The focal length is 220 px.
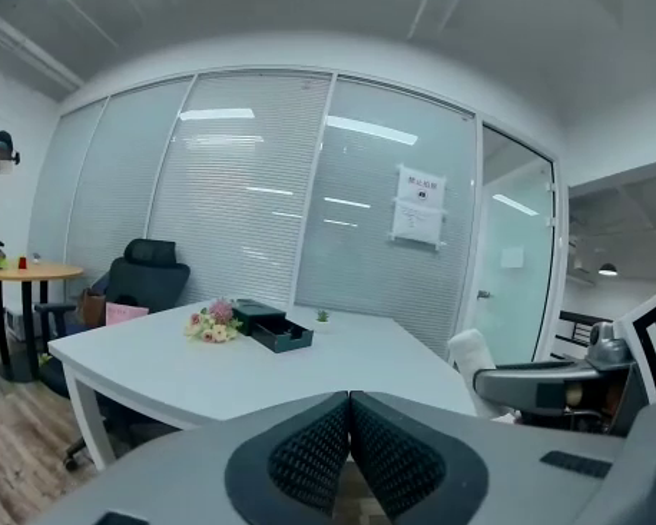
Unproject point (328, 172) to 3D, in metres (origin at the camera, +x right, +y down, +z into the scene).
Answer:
(-0.001, -0.572, 1.339)

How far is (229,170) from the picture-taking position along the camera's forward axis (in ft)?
4.360

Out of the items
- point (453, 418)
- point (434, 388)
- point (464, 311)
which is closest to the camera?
point (453, 418)

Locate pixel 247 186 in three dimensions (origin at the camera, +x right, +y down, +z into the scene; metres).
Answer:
(-0.511, -0.485, 1.324)

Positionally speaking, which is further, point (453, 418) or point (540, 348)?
point (540, 348)

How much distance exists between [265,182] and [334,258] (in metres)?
0.644

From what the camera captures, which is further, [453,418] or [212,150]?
[212,150]

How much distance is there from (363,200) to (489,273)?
3.634 feet

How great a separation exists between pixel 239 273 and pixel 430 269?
1.209 metres

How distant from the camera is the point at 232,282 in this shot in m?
1.299

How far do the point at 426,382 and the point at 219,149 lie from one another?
1692 mm

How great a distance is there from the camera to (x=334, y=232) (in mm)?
1322

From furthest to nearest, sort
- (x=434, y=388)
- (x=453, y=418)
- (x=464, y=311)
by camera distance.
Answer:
(x=464, y=311)
(x=434, y=388)
(x=453, y=418)

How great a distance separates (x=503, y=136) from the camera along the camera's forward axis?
4.695 ft

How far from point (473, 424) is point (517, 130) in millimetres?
2389

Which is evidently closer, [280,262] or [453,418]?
[453,418]

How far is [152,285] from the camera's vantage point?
110.5cm

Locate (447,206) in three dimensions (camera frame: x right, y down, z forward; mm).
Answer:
(799, -396, 1334)

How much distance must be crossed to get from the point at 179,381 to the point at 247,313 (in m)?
0.317

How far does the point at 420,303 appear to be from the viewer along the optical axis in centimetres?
130.7

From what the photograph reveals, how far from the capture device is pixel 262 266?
130.4cm

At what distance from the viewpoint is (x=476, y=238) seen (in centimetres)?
130.1

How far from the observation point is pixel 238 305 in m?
0.730
